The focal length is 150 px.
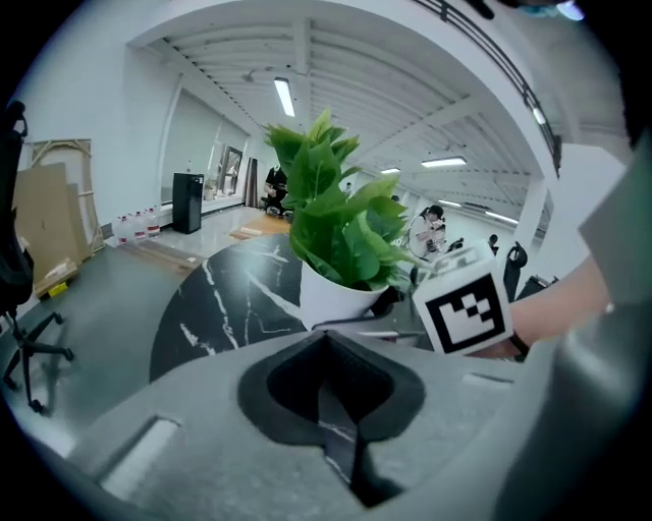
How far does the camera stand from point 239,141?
3692mm

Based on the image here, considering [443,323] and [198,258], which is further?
[198,258]

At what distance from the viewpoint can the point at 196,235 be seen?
7.215 feet

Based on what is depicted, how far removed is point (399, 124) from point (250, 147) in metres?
4.579

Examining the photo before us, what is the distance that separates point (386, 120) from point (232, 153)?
14.054 feet

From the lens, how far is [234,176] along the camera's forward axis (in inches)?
171.23

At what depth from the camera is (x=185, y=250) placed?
1.714 meters

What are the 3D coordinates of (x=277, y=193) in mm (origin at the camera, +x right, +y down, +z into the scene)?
(-589, -796, 1754)

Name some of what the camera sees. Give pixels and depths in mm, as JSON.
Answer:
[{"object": "white pot", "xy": [341, 296], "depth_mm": 147}]

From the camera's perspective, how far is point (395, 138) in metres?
2.644

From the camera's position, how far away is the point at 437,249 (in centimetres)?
182.0

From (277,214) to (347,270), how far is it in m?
1.823

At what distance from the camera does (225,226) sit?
290.9cm

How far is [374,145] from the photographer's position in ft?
11.450

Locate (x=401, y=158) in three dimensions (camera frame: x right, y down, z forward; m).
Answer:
(2.181, -2.893, 3.689)

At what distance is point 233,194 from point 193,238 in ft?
11.053

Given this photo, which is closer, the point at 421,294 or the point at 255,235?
the point at 421,294

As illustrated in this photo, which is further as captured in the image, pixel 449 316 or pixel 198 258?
pixel 198 258
